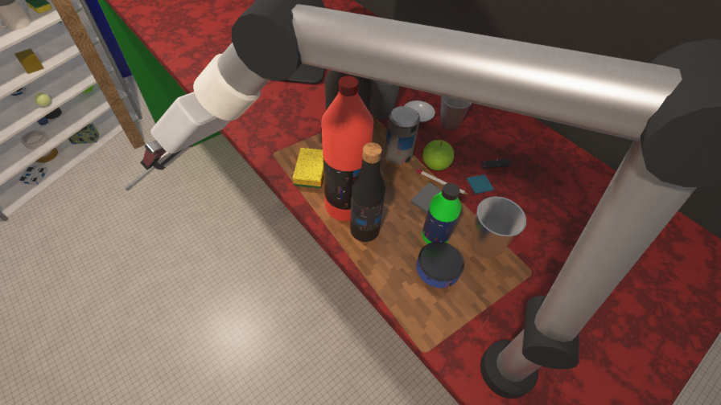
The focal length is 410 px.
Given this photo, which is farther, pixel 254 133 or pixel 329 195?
pixel 254 133

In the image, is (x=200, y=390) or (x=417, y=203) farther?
(x=200, y=390)

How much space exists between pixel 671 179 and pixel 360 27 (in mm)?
245

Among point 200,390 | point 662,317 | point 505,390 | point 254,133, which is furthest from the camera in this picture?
point 200,390

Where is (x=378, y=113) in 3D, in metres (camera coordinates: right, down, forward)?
(0.045, -0.223, 1.029)

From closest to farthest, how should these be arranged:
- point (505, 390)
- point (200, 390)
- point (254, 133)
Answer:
point (505, 390), point (254, 133), point (200, 390)

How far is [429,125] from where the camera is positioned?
103.8cm

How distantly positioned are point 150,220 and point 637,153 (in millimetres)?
1909

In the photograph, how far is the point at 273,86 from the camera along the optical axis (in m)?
1.11

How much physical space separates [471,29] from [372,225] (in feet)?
2.52

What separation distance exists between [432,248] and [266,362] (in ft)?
3.20

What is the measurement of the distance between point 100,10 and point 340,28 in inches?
94.01

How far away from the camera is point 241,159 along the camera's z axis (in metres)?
2.07

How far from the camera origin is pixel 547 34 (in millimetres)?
1039

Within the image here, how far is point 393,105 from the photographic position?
1017mm

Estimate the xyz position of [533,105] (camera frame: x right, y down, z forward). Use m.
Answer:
(0.121, -0.068, 0.288)

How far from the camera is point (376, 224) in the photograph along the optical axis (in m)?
0.78

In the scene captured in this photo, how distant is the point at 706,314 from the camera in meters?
0.76

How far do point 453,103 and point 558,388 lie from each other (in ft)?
2.19

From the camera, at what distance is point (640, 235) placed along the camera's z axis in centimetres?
32.5

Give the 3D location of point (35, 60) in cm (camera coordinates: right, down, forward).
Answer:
(-132.1, -57.6, 166.5)

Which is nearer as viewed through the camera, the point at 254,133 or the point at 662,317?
the point at 662,317

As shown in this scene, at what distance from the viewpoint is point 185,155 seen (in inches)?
81.46
